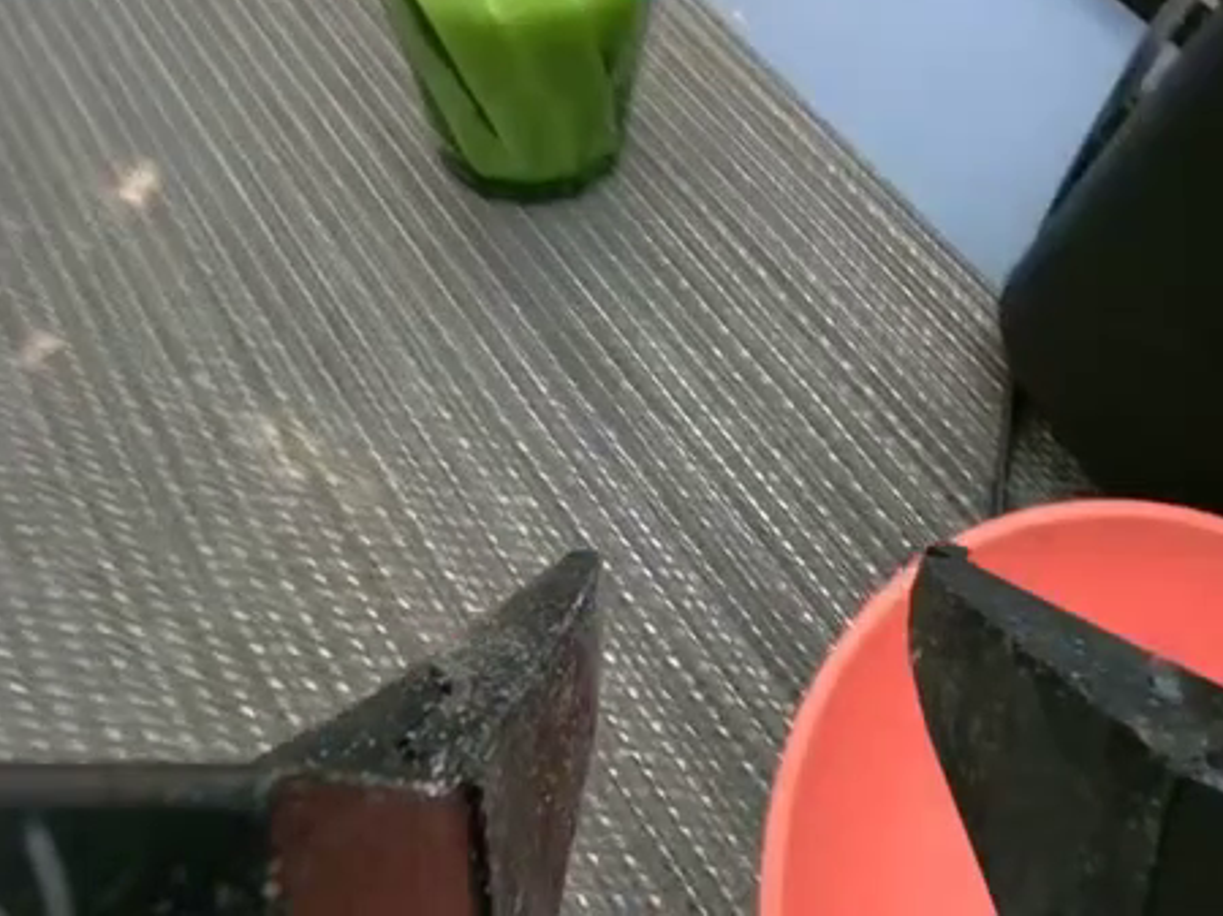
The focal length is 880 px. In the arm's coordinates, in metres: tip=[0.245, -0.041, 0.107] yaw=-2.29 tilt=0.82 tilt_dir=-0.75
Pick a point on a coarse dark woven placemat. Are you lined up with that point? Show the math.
Coarse dark woven placemat: at (237, 390)
Going straight down, the gripper lands at: (691, 720)
Error right in the picture ≈ -0.130 m
Error up in the picture ≈ 0.088 m
Picture right, in the arm's axes = (cos(yaw), sin(yaw)) = (cos(-2.29), sin(-2.29)) = (-0.659, -0.752)
Picture up, in the arm's axes = (-sin(yaw), cos(yaw)) = (0.752, -0.659)
Move = error right * picture right + error up * picture up = -0.130 * (-0.659, -0.752) + 0.088 * (0.752, -0.659) = (0.152, 0.040) m
Goal = tip + move = (0.245, -0.041) + (0.152, 0.040) = (0.397, -0.001) m
Distance to move = sqrt(0.152^2 + 0.040^2) = 0.157 m
Lined up (within 0.02 m)? 0.157 >= 0.02, so no
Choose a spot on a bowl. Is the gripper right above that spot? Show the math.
Bowl: at (1180, 577)
Going straight down, the gripper lands at: (691, 720)
Error right in the picture ≈ 0.096 m
Error up in the picture ≈ 0.020 m
Picture right, in the arm's axes = (cos(yaw), sin(yaw)) = (cos(-2.29), sin(-2.29)) = (-0.659, -0.752)
Picture up, in the arm's axes = (-sin(yaw), cos(yaw)) = (0.752, -0.659)
Move = error right * picture right + error up * picture up = 0.096 * (-0.659, -0.752) + 0.020 * (0.752, -0.659) = (-0.048, -0.085) m
Goal = tip + move = (0.245, -0.041) + (-0.048, -0.085) = (0.197, -0.126) m
Distance to move = sqrt((-0.048)^2 + (-0.085)^2) = 0.098 m
Lined up (within 0.02 m)? 0.098 >= 0.02, so no
